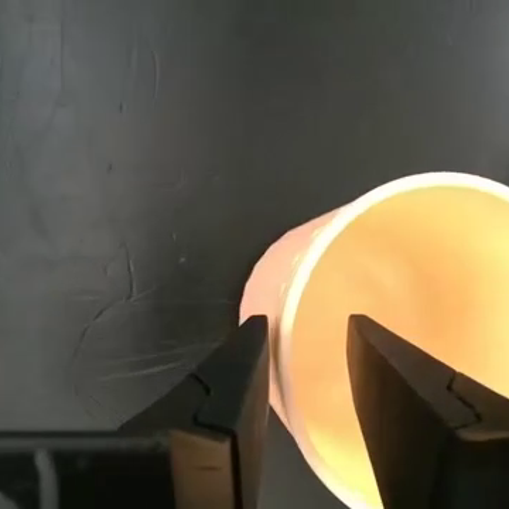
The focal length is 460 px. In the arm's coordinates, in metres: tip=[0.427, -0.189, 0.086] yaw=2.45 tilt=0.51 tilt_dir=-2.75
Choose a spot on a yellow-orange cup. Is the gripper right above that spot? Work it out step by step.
Yellow-orange cup: at (441, 256)
Spot straight below the gripper: (244, 324)
Error right in the picture ≈ 0.051 m
Error up in the picture ≈ 0.023 m
Picture right, in the arm's axes = (cos(yaw), sin(yaw)) = (cos(2.45), sin(2.45)) = (-0.770, 0.638)
Picture up, in the arm's axes = (-sin(yaw), cos(yaw)) = (-0.638, -0.770)
Move = error right × picture right + error up × picture up = 0.051 × (-0.770, 0.638) + 0.023 × (-0.638, -0.770) = (-0.054, 0.015) m
Target = tip + move = (0.427, -0.189) + (-0.054, 0.015) = (0.373, -0.174) m
Length of the move = √((-0.054)² + 0.015²) = 0.056 m
Lined up (within 0.02 m)? 0.056 ≥ 0.02, so no
